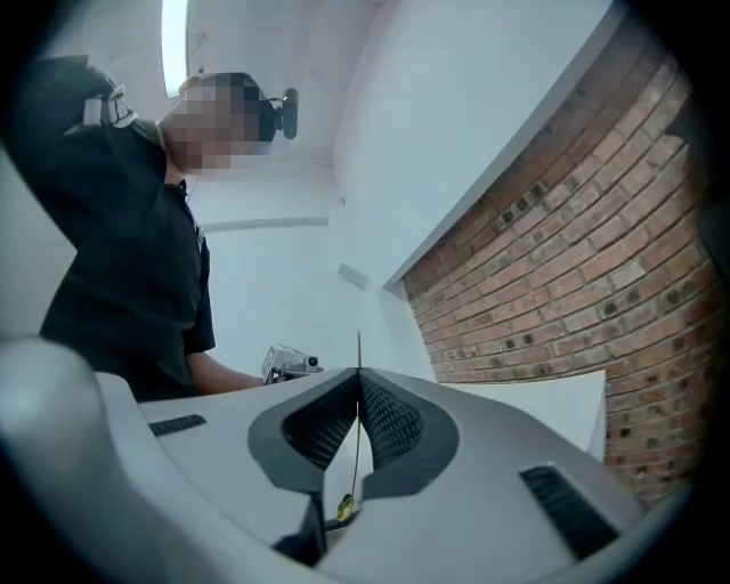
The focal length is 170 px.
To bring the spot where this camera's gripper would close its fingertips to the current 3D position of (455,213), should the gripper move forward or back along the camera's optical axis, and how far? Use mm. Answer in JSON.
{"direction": "forward", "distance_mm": 487}

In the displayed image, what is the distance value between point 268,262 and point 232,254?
30.7 centimetres

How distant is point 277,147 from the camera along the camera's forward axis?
1531mm

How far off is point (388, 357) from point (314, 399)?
1.008m

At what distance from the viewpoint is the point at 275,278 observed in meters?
1.125

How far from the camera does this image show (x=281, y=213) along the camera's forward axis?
1.315m

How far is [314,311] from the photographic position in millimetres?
1101

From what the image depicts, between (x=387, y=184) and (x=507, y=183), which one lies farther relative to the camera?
(x=387, y=184)

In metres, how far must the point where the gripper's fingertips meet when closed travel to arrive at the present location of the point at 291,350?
0.242

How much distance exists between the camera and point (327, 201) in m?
1.525

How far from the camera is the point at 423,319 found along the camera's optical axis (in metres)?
1.016

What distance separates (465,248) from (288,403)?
2.687 ft

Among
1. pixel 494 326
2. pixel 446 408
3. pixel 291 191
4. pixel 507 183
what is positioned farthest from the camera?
pixel 291 191

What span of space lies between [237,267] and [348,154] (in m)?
1.365

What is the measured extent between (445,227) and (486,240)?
175 millimetres

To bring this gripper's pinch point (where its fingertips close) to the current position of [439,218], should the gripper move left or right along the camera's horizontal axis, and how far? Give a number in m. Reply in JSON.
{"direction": "right", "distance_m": 0.300}

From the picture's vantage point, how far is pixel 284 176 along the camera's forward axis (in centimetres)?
154.1

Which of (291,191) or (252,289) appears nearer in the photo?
(252,289)

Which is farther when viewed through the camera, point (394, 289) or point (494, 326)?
point (394, 289)

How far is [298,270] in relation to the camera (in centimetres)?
119.7

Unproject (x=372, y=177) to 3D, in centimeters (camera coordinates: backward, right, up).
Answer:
(-103.3, 5.3, 74.9)

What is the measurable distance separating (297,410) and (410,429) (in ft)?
0.164

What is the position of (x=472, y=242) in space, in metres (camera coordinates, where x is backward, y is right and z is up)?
(-0.647, 0.457, 0.199)

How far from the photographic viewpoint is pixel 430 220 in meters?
0.660

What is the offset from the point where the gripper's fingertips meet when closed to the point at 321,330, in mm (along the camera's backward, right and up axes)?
(-955, -268, -205)

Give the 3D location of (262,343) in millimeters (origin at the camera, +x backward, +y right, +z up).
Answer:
(-930, -612, -328)

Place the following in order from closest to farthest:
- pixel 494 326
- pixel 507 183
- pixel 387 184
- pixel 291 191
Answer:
pixel 507 183, pixel 494 326, pixel 387 184, pixel 291 191
